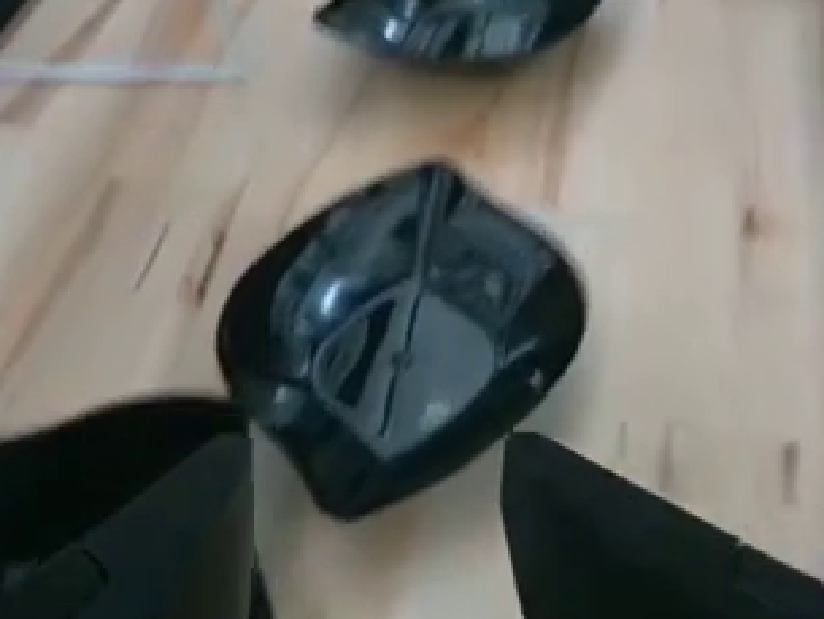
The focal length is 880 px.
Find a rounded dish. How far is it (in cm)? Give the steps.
Pixel: (401, 333)
Opposite edges: (271, 433), (532, 227)
Span in pixels = √((532 − 271)² + (433 − 227)²) = 333 px
Real span ≈ 8.3 cm
Depth = focal length × real span ÷ span in pixels = 880 × 8.3 ÷ 333 = 21.9 cm
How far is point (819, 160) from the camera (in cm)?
25.2
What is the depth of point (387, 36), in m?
0.30
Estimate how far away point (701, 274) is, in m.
0.23
